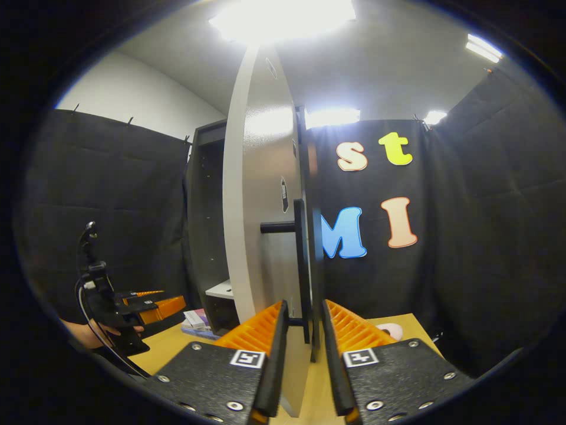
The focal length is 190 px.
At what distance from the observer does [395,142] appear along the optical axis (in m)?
0.90

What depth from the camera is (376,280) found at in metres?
0.78

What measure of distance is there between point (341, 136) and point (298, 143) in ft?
2.48

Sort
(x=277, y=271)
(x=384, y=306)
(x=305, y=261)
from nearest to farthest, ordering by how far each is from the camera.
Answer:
1. (x=305, y=261)
2. (x=277, y=271)
3. (x=384, y=306)

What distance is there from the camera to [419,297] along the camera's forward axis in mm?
669

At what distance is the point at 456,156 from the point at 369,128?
577mm

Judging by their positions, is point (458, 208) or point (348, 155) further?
point (348, 155)

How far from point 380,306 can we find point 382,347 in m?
0.94

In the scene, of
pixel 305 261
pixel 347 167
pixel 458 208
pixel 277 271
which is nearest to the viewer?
pixel 305 261

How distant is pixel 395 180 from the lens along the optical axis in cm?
85.3

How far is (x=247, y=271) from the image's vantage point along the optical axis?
109 millimetres

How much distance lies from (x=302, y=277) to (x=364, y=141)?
1.10 meters

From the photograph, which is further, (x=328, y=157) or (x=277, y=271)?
(x=328, y=157)

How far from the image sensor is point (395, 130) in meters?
0.91

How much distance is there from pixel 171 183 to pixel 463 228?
64.34 inches

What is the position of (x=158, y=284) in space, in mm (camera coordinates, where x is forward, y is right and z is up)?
(881, -773, -480)

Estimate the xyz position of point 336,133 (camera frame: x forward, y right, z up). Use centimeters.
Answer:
(104.1, 32.1, 56.2)

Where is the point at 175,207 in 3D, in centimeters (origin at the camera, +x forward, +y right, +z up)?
(111.1, -71.9, 4.1)

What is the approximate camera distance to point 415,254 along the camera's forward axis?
2.390 ft

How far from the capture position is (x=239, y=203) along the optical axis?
0.370 feet

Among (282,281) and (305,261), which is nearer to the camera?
(305,261)

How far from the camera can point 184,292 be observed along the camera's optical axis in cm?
104.3

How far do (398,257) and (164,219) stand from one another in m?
1.35
